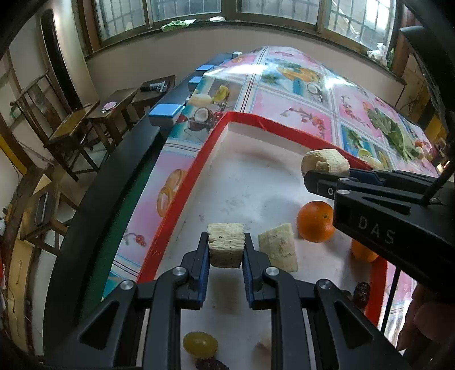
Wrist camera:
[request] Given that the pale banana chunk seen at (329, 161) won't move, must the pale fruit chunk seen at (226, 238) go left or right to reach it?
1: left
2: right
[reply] 2
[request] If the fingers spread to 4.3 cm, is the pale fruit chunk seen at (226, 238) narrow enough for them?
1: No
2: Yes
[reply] 2
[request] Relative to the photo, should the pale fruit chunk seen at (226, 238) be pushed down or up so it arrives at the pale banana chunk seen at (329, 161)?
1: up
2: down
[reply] 1
